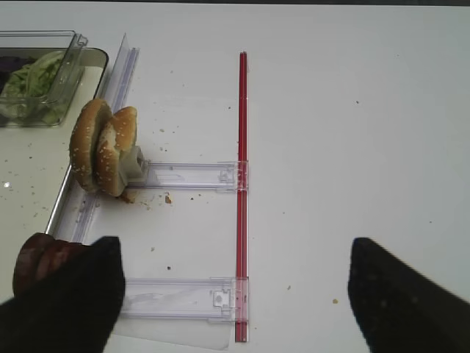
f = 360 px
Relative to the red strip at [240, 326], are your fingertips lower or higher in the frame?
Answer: higher
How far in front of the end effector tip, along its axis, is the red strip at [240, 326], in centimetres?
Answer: 13.4
